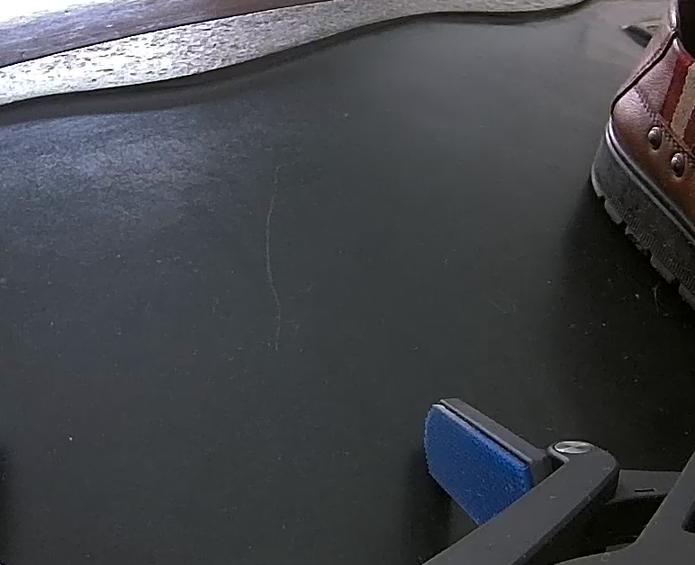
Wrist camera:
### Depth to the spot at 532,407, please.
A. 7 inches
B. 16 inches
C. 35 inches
A.

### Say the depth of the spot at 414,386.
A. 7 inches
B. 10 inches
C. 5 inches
A.

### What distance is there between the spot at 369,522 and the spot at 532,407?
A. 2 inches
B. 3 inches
A.

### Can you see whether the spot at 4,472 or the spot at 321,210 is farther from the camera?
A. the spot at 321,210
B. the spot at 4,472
A.

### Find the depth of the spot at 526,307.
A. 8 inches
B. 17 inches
A.

